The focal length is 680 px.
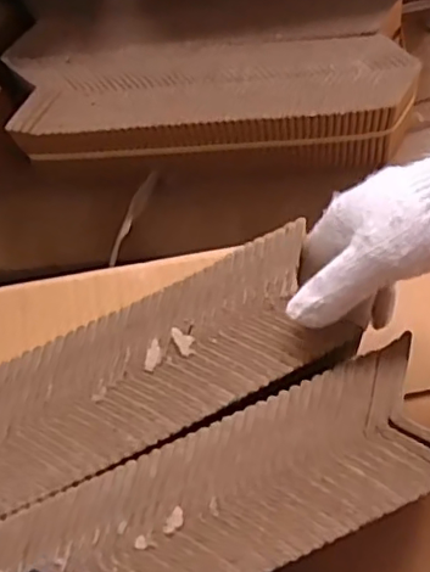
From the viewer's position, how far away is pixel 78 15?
0.596 metres

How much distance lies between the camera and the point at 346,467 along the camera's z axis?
0.371 metres

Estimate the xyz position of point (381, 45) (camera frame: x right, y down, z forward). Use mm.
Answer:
(142, -205, 550)

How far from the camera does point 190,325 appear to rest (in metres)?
0.394

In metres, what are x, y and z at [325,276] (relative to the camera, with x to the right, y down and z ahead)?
(0.059, -0.006, 0.359)

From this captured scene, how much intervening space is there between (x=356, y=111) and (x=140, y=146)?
185 millimetres

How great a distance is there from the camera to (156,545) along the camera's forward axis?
37.4 cm

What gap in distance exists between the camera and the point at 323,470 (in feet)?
1.221

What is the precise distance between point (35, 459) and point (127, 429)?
0.050 meters

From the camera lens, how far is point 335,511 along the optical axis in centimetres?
36.7

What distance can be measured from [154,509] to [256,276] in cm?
13.1

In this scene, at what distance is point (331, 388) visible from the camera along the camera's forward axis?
0.380 m

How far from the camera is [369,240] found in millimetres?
346

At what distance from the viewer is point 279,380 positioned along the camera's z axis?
38.3 cm

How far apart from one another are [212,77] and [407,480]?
35.1cm

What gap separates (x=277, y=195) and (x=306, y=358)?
31.2cm

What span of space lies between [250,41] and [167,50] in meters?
0.072

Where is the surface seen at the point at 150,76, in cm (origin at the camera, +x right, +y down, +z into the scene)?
(-5.4, -17.8, 56.5)
